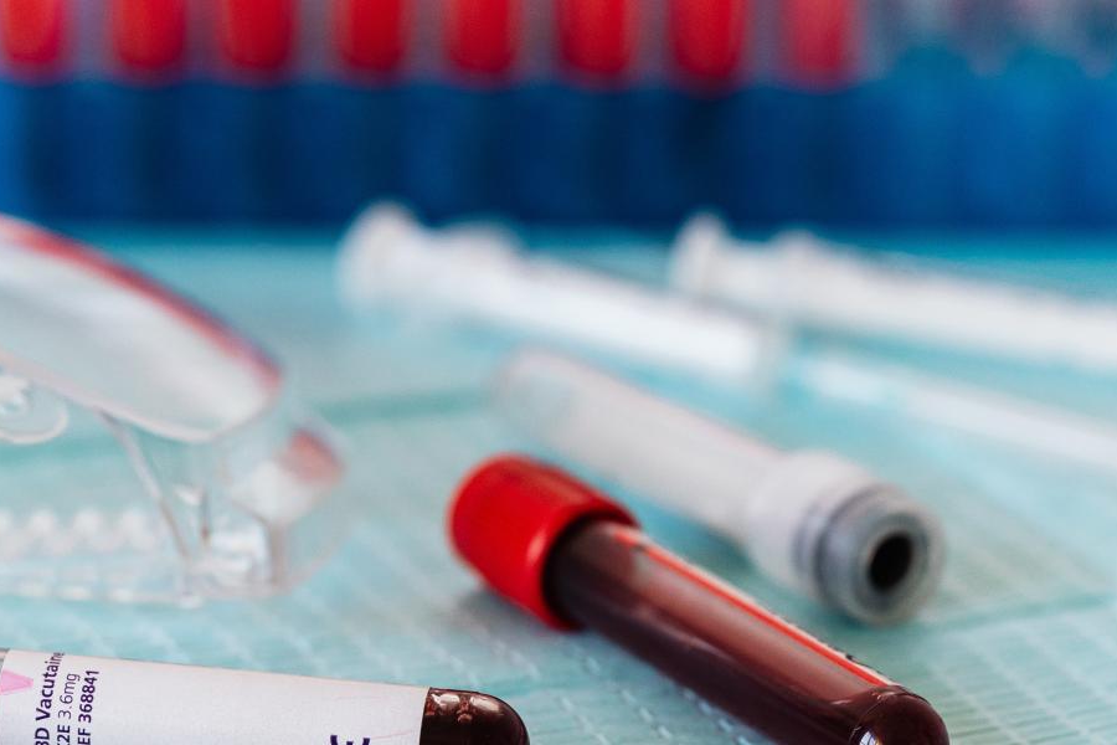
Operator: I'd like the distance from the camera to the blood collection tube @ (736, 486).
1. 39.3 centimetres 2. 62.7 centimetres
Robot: 1. 39.3 centimetres
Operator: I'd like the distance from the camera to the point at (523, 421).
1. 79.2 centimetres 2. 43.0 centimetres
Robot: 2. 43.0 centimetres
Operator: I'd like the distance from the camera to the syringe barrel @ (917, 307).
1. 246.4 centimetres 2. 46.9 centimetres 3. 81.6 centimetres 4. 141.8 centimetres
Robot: 2. 46.9 centimetres
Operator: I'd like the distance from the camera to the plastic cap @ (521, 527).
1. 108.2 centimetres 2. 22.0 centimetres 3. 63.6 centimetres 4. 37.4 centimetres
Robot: 4. 37.4 centimetres
